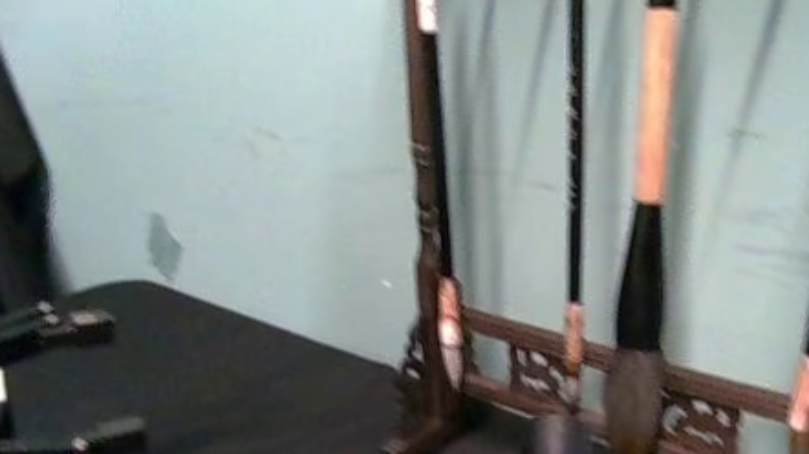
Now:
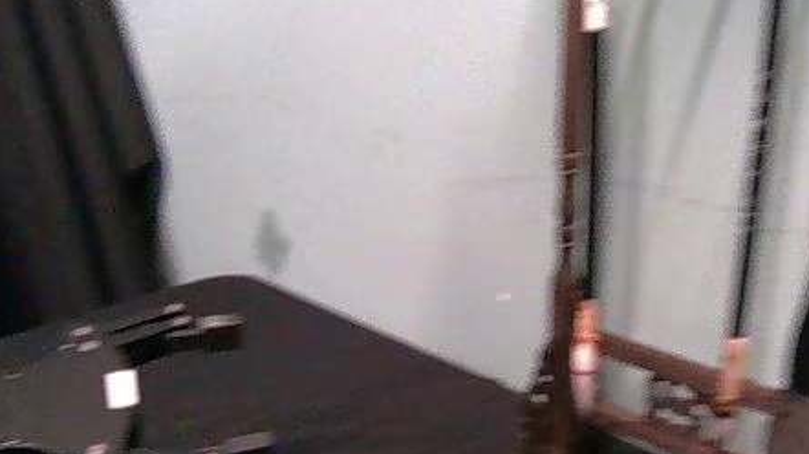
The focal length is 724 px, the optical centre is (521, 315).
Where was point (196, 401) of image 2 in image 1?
[88, 404]
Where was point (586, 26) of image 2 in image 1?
[422, 28]
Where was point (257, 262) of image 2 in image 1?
[151, 267]
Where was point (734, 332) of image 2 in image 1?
[572, 298]
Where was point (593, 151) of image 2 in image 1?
[439, 142]
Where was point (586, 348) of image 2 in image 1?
[448, 324]
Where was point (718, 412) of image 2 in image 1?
[568, 373]
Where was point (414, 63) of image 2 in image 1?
[284, 64]
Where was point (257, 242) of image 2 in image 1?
[149, 247]
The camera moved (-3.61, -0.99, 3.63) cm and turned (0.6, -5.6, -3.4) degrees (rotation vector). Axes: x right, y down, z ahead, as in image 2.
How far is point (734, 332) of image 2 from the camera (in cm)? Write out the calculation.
Match in image 1: (572, 298)
Lens distortion: small
With the camera's turn undone = (572, 298) rotated by (-0.6, 5.6, 3.4) degrees = (644, 311)
Parallax in x = 644 - 734 = -90 px
Pixels from centre = 644 - 521 = 123 px
Depth = (focal length · move right - pixels from centre · move ahead) / parallax = (724 · (-3.61) - 123 · 3.63) / (-90) = (-2613.64 - 446.49) / (-90) = -3060.13 / (-90) = 34.0 cm
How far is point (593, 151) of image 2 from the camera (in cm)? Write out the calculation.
Match in image 1: (439, 142)
Lens distortion: small
With the camera's turn undone = (439, 142) rotated by (-0.6, 5.6, 3.4) degrees = (520, 149)
Parallax in x = 520 - 593 = -73 px
Pixels from centre = 520 - 521 = -1 px
Depth = (focal length · move right - pixels from centre · move ahead) / parallax = (724 · (-3.61) - (-1) · 3.63) / (-73) = (-2613.64 - (-3.63)) / (-73) = -2610.01 / (-73) = 35.8 cm
